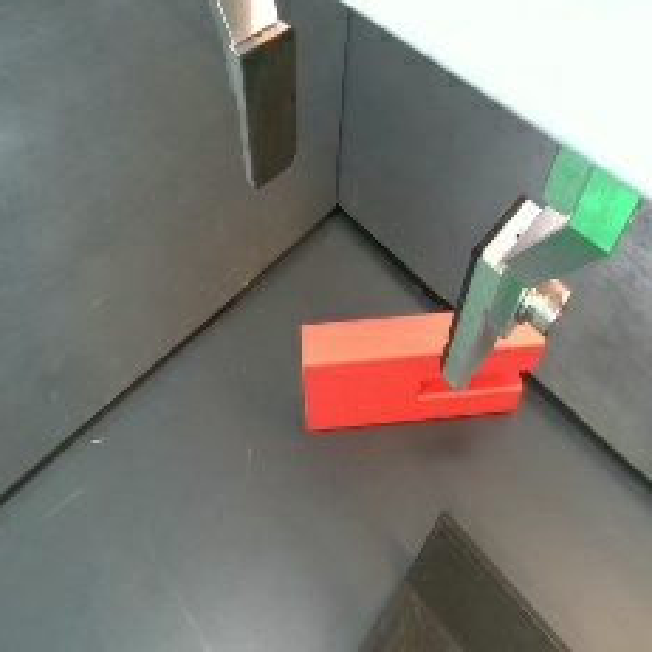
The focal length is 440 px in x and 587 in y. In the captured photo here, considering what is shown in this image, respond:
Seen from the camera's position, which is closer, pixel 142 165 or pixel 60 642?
pixel 60 642

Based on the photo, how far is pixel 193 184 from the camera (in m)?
0.34

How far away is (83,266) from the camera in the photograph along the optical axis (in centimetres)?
30.4

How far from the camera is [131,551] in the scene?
0.27 meters

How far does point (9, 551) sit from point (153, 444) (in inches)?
3.78

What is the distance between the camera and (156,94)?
1.068 feet

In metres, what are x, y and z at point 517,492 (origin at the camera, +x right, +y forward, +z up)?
(0.128, 0.291, -0.083)

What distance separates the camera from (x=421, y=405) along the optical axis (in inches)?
11.81

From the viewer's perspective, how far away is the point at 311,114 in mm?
393

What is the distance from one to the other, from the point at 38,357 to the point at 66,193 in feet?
0.28

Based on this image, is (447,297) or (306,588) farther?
(447,297)

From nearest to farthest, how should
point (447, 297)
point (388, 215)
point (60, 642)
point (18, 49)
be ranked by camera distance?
1. point (60, 642)
2. point (18, 49)
3. point (447, 297)
4. point (388, 215)

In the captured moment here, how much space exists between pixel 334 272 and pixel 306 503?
0.16m

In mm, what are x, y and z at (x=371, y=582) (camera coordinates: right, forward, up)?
(27, 265, -117)

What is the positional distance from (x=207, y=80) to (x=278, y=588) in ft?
0.92

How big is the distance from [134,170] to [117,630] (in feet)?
0.75

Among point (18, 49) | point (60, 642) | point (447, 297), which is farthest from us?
point (447, 297)

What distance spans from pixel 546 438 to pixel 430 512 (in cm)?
9.6

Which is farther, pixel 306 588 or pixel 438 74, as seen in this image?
pixel 438 74

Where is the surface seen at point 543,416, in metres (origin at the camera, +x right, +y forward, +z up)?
(0.158, 0.317, -0.049)

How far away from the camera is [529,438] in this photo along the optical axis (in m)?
0.31

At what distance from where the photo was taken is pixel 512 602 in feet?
0.74

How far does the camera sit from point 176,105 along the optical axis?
0.33 m
